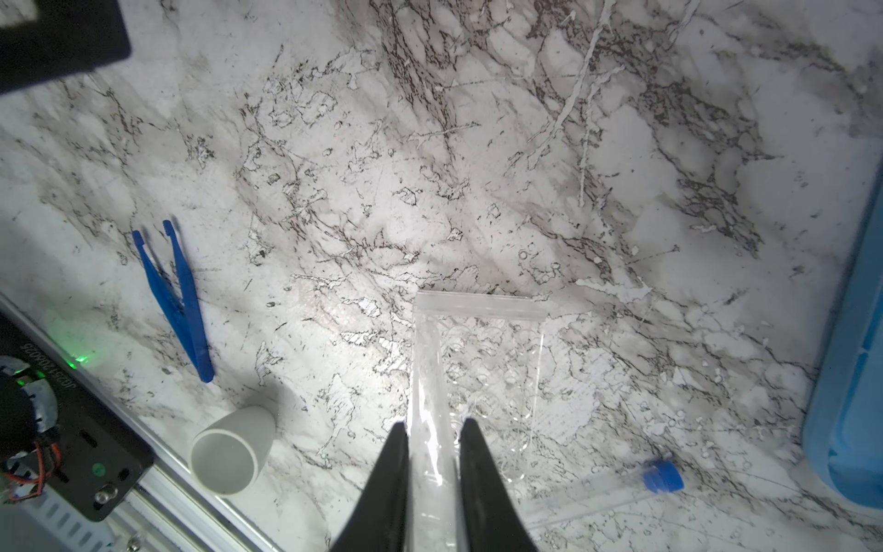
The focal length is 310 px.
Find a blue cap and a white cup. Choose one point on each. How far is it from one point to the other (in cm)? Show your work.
Blue cap: at (663, 480), depth ~ 20.4 cm
White cup: at (231, 447), depth ~ 20.8 cm
Difference in the image plane ~ 29.0 cm
Depth difference = 20.8 - 20.4 = 0.4 cm
Total distance = sqrt(difference in the image plane**2 + depth difference**2) = sqrt(29.0**2 + 0.4**2) = 29.0 cm
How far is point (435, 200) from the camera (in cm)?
20.0
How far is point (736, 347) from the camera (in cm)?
20.2
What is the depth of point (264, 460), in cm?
20.3
